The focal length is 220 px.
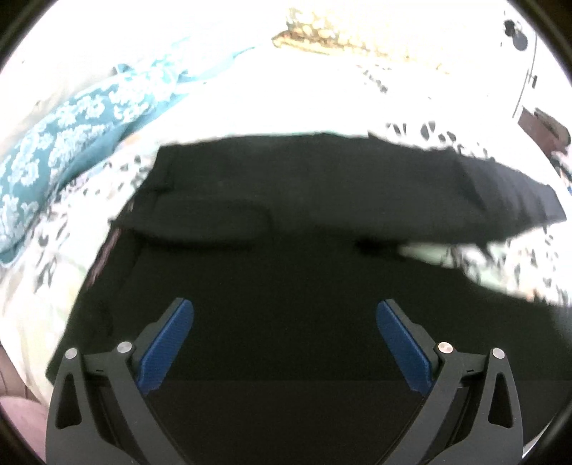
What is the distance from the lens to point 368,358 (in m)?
0.123

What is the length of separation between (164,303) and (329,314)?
0.125 meters

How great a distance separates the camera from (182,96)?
456 millimetres

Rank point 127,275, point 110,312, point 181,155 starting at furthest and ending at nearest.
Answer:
point 181,155, point 127,275, point 110,312

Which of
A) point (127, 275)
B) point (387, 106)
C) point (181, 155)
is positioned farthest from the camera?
point (387, 106)

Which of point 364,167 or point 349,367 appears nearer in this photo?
point 349,367

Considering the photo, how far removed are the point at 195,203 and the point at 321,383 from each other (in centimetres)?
18.6

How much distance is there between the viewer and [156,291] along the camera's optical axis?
155 millimetres

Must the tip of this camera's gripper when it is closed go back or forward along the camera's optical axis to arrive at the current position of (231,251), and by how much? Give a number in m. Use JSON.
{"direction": "forward", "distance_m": 0.041}

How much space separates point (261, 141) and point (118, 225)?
0.677ft

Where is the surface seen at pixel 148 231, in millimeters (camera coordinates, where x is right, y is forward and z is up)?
(-130, 184, 5)

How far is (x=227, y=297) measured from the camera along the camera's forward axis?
0.499 ft

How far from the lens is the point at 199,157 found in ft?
0.839

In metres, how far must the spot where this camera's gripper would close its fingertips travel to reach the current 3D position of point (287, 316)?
0.023

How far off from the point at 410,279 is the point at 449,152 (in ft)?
0.970

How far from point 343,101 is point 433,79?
27.31 inches

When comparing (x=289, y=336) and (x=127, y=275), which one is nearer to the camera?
(x=289, y=336)

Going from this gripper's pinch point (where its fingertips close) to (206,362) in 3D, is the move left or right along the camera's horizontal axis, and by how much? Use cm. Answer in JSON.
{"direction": "left", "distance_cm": 5.1}

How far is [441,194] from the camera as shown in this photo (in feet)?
0.663

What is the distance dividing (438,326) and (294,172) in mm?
197

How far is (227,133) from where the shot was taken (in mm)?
317

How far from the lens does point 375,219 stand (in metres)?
0.181

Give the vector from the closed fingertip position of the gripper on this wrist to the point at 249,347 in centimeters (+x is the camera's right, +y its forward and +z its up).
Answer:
(-2.2, 0.1, -3.9)

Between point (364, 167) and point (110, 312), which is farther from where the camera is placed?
point (364, 167)

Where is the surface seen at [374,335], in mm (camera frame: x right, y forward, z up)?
(63, 132, -68)

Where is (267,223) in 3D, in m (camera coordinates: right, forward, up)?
(-0.013, 0.181, 0.011)

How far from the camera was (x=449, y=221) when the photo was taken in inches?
6.81
